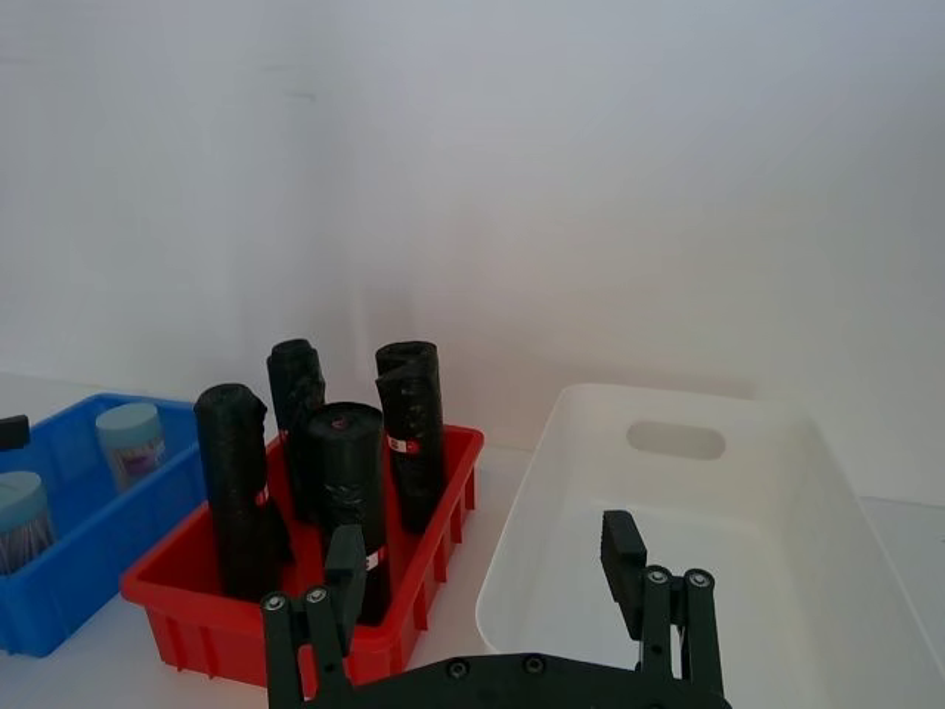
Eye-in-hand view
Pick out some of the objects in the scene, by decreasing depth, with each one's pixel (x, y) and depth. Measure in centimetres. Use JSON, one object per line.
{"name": "black plastic bag roll", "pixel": [297, 383], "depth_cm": 45.0}
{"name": "black plastic bag roll", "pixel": [408, 384], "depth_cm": 43.0}
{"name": "blue plastic bin", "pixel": [101, 532], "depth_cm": 40.4}
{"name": "black plastic bag roll", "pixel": [251, 539], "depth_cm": 39.2}
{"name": "white plastic bin", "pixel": [812, 612], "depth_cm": 36.7}
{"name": "red plastic bin", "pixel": [194, 627], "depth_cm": 34.3}
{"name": "black plastic bag roll", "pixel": [341, 457], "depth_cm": 32.7}

